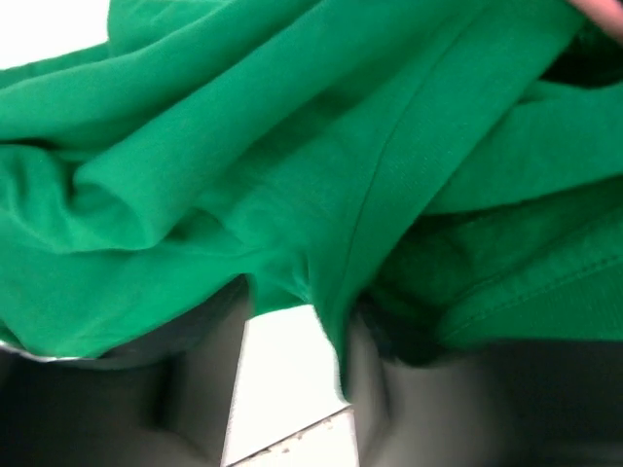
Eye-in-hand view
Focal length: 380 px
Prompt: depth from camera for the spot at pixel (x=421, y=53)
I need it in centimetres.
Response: 10.4 cm

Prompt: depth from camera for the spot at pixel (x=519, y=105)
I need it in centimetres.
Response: 9.9 cm

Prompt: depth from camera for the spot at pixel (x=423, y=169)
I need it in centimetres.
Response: 10.5 cm

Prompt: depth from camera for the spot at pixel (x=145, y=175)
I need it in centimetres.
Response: 11.8 cm

